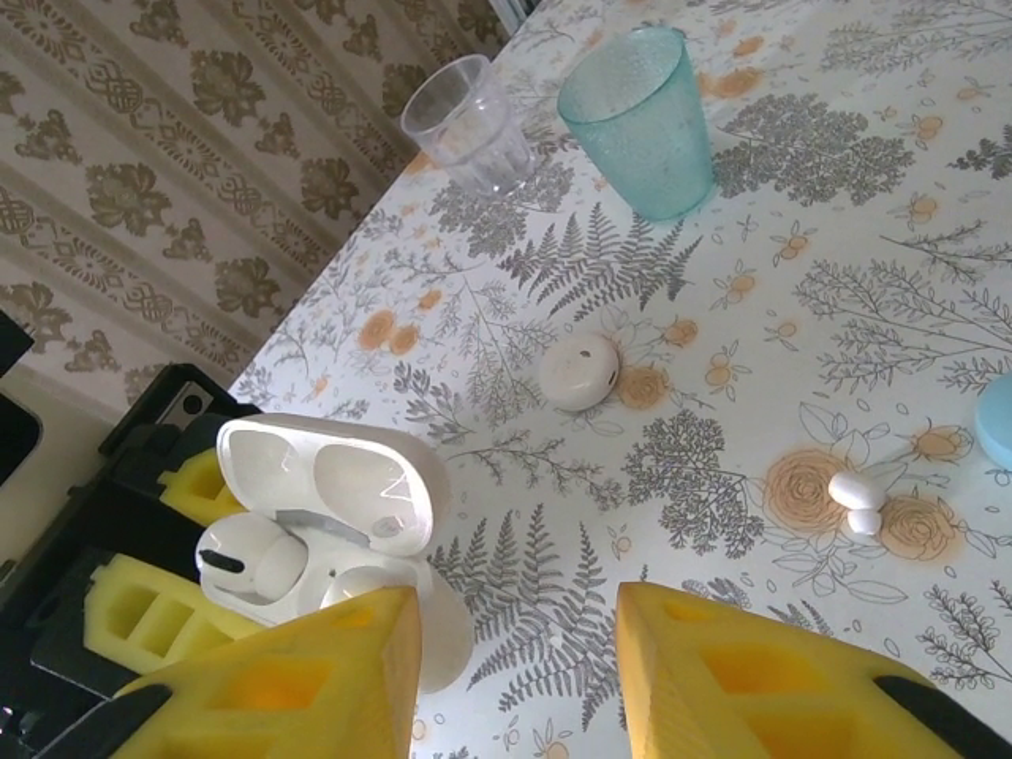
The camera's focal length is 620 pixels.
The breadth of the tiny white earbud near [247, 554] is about 2.1 cm.
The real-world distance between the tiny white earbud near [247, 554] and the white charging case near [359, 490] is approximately 2.6 cm.
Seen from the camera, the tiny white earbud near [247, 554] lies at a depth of 11.9 cm.
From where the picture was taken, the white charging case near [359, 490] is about 11.5 cm away.
